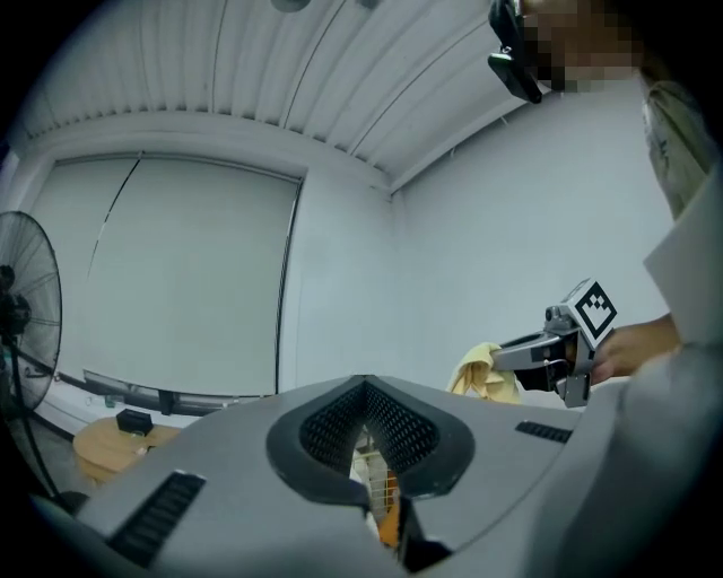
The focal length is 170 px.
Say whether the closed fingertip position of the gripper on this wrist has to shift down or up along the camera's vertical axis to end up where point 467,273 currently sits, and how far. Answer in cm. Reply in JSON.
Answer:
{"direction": "up", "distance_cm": 17.1}

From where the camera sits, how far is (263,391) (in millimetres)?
1084

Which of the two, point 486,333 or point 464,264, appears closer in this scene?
point 486,333

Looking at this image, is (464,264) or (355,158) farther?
(355,158)

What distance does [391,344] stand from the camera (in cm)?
153.5

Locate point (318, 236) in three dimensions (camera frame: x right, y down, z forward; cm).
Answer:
(-36.5, -43.7, 135.8)

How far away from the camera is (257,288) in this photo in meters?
1.20

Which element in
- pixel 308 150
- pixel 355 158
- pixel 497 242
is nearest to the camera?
pixel 497 242

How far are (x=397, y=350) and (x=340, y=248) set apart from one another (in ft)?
3.53

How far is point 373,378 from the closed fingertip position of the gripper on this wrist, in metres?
0.009

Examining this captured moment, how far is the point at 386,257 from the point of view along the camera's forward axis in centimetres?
168.6

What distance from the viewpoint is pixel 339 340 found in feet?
4.28

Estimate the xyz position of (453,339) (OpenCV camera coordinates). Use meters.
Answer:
(0.716, 0.395, 1.213)

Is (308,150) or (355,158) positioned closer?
(308,150)

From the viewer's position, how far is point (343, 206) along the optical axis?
60.49 inches

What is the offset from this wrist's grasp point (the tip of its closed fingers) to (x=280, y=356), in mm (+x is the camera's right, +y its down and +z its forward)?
(-605, 442, 1026)

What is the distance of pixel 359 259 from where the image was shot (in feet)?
5.00

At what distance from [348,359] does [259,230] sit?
1.30m

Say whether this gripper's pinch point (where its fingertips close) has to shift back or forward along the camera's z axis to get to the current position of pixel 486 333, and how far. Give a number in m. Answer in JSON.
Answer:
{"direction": "forward", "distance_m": 0.910}

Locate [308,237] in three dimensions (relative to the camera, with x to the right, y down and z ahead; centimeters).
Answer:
(-43.0, -41.8, 131.9)

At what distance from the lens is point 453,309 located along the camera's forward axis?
1.25 meters

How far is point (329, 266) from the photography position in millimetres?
1366

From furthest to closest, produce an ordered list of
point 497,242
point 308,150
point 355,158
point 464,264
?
1. point 355,158
2. point 308,150
3. point 464,264
4. point 497,242

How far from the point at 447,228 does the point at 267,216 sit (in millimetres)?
1586

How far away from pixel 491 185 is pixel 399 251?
1051 millimetres

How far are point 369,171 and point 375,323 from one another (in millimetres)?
1661

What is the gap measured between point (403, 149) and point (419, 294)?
1533 millimetres
